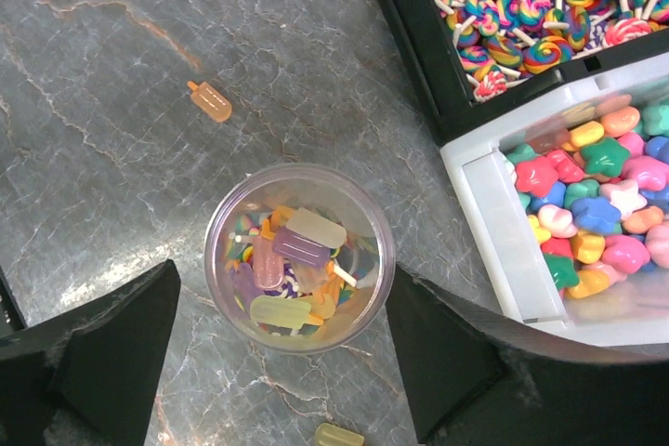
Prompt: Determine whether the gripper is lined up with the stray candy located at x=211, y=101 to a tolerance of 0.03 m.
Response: No.

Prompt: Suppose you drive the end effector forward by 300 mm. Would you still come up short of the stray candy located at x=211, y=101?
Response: No.

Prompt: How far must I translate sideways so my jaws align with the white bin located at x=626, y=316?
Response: Just about 16.0 cm to the right.

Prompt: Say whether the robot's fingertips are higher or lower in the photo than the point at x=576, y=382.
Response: The robot's fingertips are higher in the photo.

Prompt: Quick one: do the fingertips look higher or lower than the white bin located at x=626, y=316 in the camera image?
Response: In the camera image, the fingertips appear higher than the white bin located at x=626, y=316.

